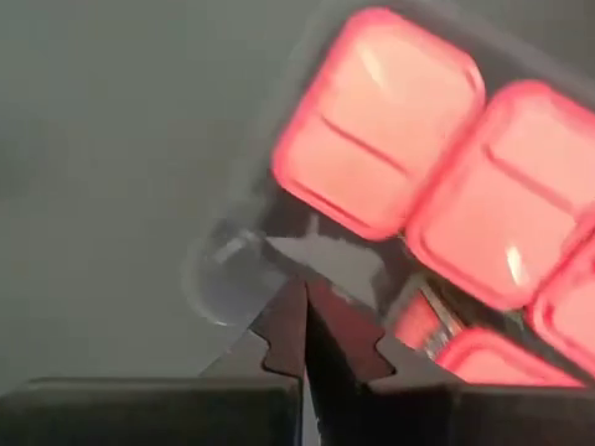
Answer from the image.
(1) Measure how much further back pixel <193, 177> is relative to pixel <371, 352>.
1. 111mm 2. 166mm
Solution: 2
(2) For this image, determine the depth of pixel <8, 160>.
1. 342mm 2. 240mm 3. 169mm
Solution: 2
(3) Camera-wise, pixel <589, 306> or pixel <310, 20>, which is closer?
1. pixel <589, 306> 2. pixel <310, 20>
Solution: 1
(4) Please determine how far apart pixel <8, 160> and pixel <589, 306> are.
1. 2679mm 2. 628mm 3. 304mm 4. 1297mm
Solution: 3
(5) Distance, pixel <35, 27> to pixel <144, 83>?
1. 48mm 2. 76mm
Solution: 2
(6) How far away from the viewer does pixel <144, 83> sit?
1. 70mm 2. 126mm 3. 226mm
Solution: 3
